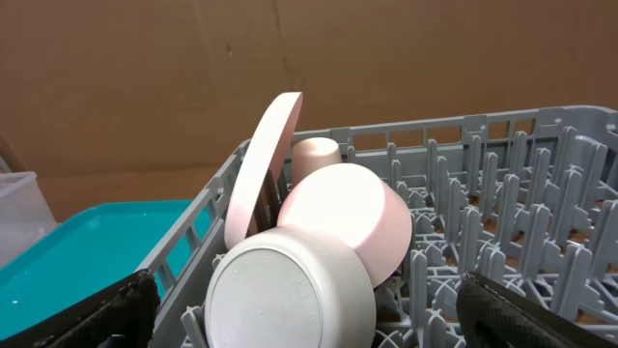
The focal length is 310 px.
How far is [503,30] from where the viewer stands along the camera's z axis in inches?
19.03

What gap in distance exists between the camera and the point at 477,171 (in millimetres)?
425

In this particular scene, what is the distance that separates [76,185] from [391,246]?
0.763 meters

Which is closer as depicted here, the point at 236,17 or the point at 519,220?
the point at 519,220

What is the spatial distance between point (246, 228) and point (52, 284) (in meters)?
0.330

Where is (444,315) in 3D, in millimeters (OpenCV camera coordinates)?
(119, 122, 267)

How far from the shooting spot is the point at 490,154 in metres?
0.364

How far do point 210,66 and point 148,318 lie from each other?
57.3 cm

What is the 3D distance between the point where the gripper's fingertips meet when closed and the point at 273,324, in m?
0.105

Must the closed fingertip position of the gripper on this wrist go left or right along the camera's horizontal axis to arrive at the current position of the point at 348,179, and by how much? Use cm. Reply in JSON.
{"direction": "right", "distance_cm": 3.6}

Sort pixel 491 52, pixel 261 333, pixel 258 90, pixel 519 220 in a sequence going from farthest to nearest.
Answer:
pixel 258 90, pixel 491 52, pixel 519 220, pixel 261 333

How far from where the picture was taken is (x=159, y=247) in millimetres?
269

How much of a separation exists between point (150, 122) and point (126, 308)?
67.9 centimetres

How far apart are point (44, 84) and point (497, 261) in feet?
2.919

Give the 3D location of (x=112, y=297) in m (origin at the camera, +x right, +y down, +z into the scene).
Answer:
(-0.046, 0.030, 0.074)

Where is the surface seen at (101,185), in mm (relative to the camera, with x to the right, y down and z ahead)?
(-454, 27, 690)

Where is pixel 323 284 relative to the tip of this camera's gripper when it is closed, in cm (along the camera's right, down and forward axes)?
(1.0, 2.9, 8.5)

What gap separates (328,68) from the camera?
0.555m

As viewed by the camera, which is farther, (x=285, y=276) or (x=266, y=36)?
(x=266, y=36)

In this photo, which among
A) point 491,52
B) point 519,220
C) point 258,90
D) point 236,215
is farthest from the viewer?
point 258,90

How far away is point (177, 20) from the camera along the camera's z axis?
56.2cm

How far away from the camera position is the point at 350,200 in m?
0.248

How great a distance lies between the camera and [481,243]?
31.0 centimetres

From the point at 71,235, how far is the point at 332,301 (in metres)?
0.513

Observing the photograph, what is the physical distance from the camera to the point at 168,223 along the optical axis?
0.492 meters

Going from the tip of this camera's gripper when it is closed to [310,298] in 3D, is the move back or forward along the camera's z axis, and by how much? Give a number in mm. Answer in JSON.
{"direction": "forward", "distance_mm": 84}

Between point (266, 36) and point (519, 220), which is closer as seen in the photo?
point (519, 220)
